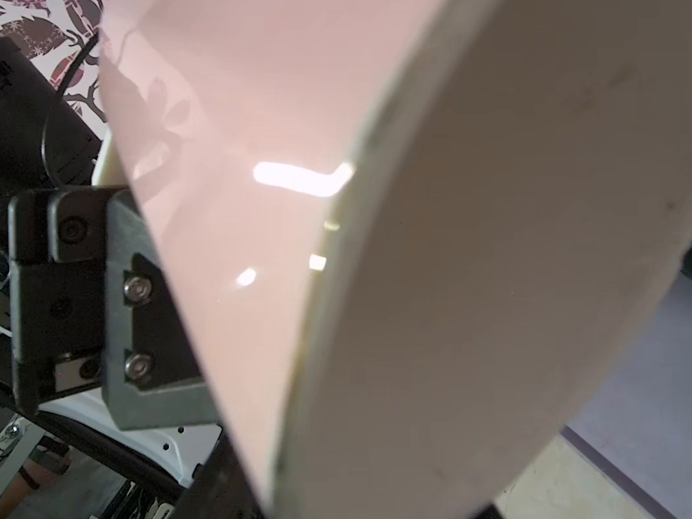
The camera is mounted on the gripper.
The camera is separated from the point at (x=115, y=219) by 0.13 metres.
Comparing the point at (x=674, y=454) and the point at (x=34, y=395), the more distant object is the point at (x=674, y=454).
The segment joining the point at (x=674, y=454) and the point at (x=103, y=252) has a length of 0.33 metres.
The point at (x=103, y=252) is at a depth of 0.14 metres.
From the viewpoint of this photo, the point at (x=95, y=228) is 0.13 metres away.
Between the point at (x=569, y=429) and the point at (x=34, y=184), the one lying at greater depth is the point at (x=569, y=429).
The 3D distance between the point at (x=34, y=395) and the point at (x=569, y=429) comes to 0.35 metres.
